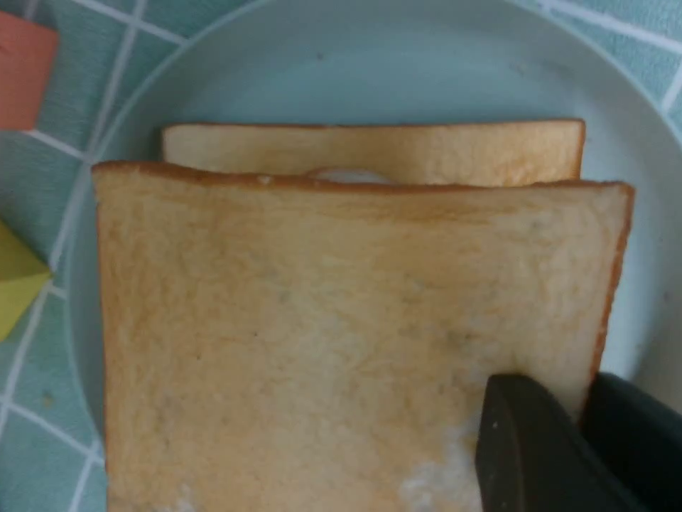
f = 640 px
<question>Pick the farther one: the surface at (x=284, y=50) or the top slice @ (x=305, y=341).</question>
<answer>The surface at (x=284, y=50) is further away.</answer>
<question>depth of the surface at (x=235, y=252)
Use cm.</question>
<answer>The surface at (x=235, y=252) sits about 11.2 cm away.</answer>
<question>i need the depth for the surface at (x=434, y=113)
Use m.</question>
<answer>0.197 m.</answer>
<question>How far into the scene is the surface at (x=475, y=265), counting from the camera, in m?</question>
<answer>0.107 m or so.</answer>
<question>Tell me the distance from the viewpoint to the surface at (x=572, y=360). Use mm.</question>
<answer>It's 108 mm away.</answer>
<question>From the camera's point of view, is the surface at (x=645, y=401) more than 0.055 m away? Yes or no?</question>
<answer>yes</answer>
